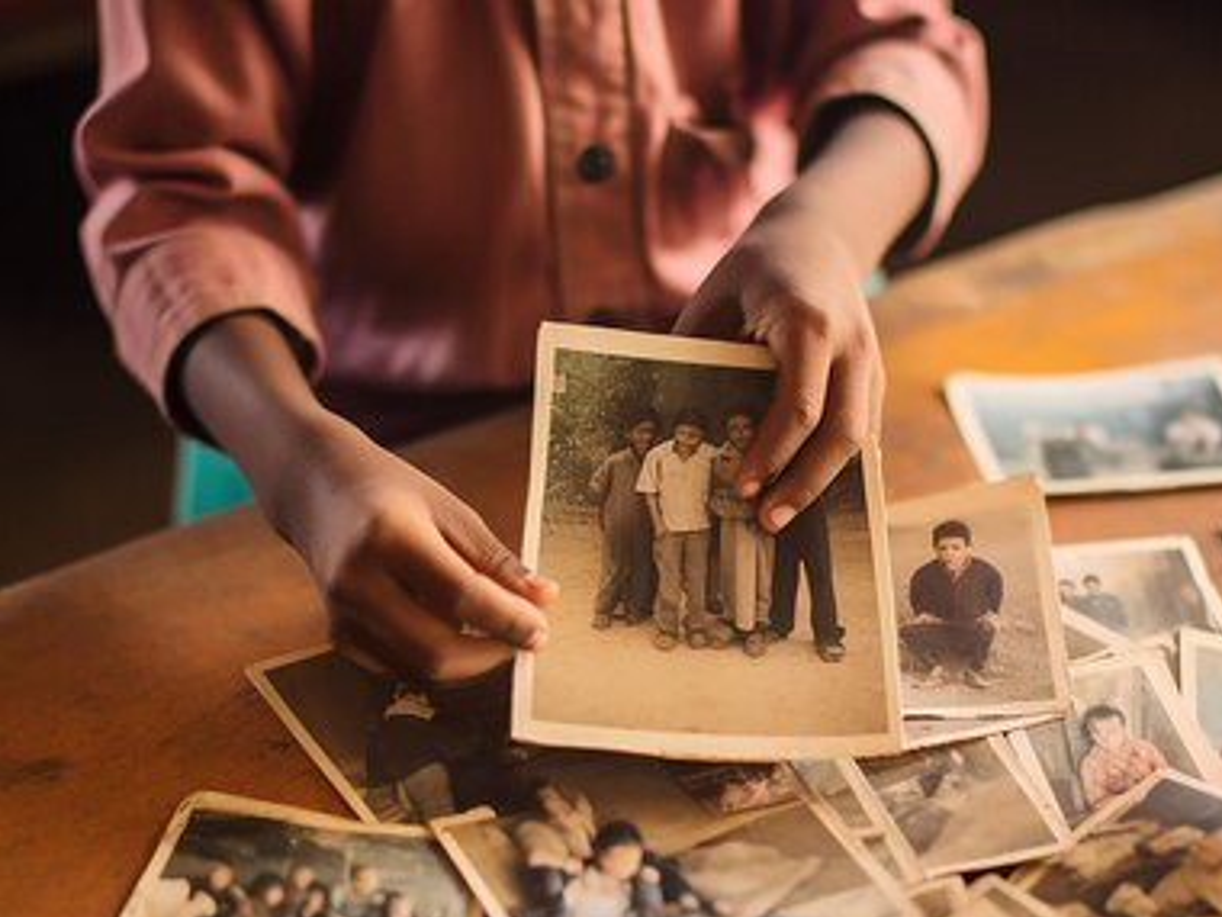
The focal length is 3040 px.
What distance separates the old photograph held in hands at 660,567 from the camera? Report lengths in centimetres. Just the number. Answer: 105.9
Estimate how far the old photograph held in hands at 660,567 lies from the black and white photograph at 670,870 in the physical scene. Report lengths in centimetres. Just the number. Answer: 11.5
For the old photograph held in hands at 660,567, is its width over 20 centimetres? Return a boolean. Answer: false
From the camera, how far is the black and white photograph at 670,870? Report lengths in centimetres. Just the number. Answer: 100.2
